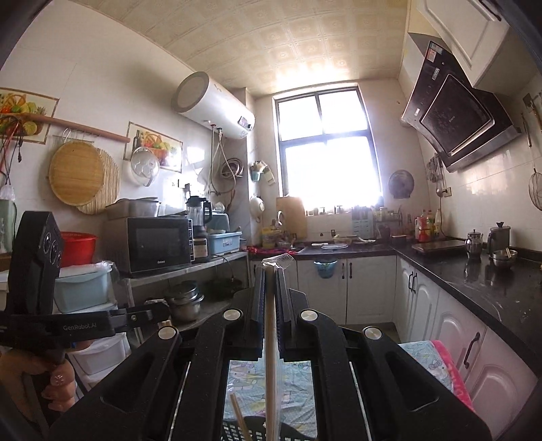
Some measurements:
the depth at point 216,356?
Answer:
About 5.6 cm
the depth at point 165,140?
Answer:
About 144.2 cm
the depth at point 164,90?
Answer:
About 137.0 cm
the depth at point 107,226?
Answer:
About 87.3 cm
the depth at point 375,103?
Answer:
About 192.3 cm
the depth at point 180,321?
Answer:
About 108.2 cm
